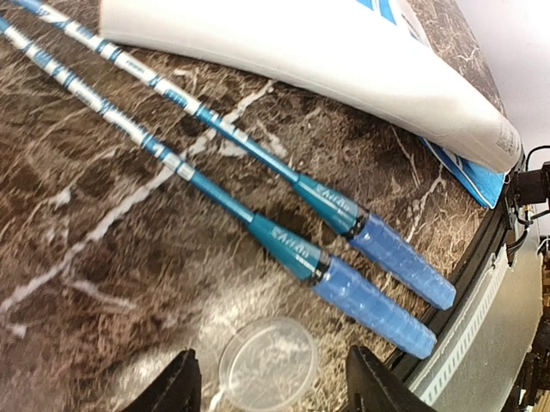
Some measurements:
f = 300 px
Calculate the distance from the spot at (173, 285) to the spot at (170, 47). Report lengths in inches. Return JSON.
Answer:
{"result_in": 4.7}
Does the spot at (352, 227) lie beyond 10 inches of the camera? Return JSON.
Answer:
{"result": false}
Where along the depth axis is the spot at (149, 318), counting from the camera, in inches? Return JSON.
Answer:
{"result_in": 5.3}
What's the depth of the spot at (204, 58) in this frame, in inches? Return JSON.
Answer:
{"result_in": 5.5}
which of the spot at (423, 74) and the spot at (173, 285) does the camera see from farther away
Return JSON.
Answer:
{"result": "spot at (423, 74)"}
